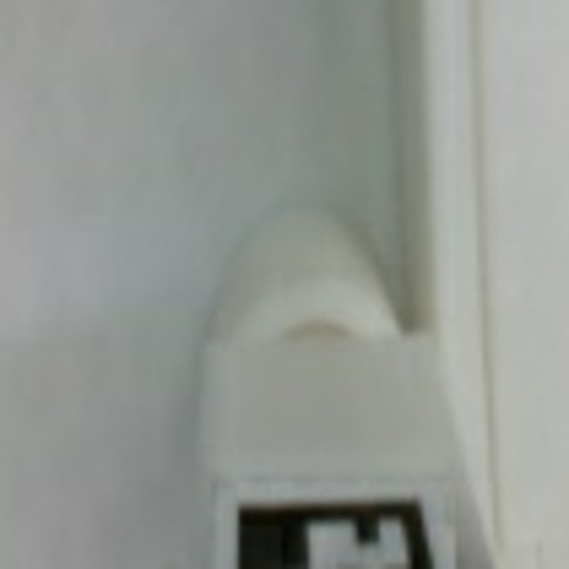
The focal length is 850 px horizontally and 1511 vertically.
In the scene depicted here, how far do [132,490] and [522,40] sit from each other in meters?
0.08

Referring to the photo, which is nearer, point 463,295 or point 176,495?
point 463,295

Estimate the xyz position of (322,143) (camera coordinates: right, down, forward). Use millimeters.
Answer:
(7, -14, 146)

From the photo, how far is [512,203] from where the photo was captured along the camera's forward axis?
0.399 ft

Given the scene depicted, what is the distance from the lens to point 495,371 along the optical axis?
0.414ft

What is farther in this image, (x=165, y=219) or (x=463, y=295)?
(x=165, y=219)

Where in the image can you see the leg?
(338, 533)

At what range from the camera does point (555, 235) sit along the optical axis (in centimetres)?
12.2

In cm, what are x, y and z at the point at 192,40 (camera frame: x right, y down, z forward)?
(-1.5, -2.3, 14.2)

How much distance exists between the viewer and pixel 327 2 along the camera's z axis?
0.14m

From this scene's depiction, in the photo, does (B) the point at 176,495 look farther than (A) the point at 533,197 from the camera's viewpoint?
Yes

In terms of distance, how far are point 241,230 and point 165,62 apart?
0.81 inches

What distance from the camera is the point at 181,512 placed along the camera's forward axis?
0.15m

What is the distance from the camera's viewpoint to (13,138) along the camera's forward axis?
0.14 metres

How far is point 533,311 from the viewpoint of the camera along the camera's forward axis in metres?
0.12

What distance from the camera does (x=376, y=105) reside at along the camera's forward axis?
14.5 cm

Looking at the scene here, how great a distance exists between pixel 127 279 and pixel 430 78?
0.06 meters

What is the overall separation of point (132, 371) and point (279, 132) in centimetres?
3.5
